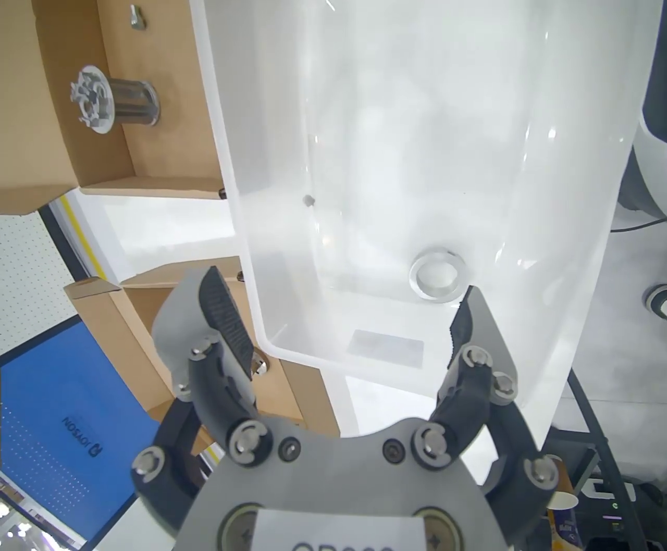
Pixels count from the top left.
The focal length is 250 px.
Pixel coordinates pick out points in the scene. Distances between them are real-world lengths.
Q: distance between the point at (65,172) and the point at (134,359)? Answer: roughly 379 mm
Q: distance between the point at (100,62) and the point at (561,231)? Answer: roughly 473 mm
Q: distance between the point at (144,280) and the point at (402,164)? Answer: roughly 328 mm
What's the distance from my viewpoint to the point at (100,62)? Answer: roughly 243 mm
